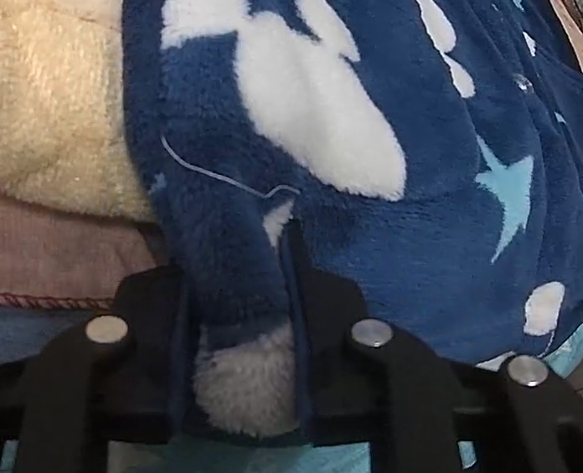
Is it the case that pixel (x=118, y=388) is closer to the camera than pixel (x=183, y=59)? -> yep
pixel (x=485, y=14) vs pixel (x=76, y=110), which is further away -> pixel (x=485, y=14)
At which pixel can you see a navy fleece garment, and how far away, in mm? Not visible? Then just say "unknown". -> (x=319, y=8), 155 mm
